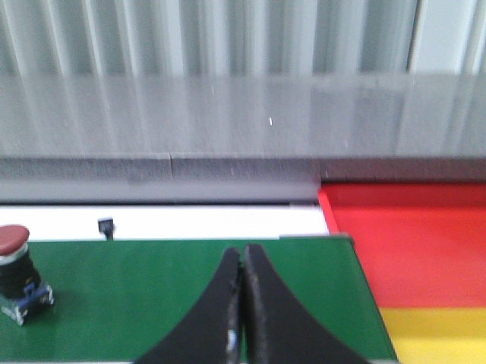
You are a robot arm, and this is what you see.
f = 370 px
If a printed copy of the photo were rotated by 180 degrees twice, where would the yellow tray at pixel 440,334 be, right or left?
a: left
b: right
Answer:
b: right
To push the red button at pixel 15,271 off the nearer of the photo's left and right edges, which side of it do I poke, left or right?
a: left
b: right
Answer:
b: right
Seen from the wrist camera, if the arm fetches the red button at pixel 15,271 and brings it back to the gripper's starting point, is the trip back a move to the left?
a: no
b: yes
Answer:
a: no
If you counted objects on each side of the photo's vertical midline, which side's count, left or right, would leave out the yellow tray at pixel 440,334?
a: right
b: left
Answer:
b: left
